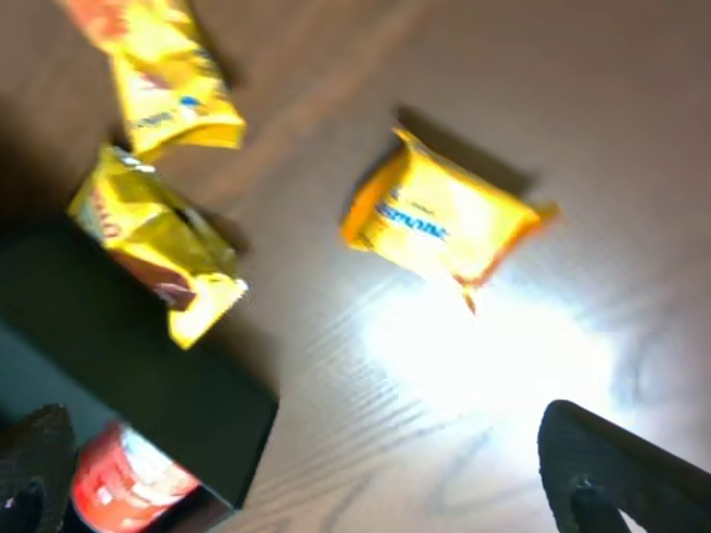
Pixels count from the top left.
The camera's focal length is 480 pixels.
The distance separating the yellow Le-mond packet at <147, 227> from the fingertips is 17.6 centimetres.
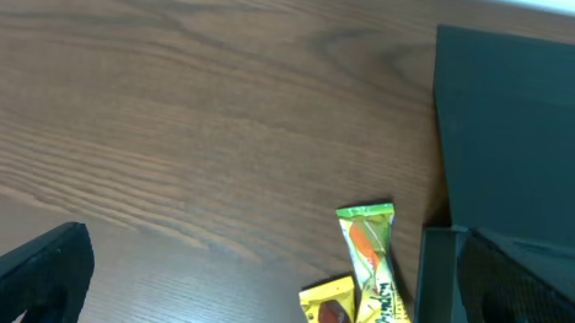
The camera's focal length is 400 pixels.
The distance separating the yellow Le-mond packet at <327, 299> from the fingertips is 33.4 centimetres.
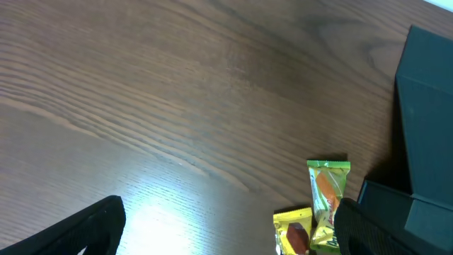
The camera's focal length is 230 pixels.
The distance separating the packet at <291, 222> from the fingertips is 25.4 centimetres.
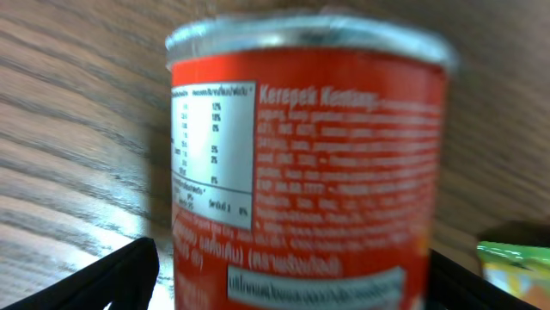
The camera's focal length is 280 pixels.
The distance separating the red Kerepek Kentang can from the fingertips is 6.9 centimetres.
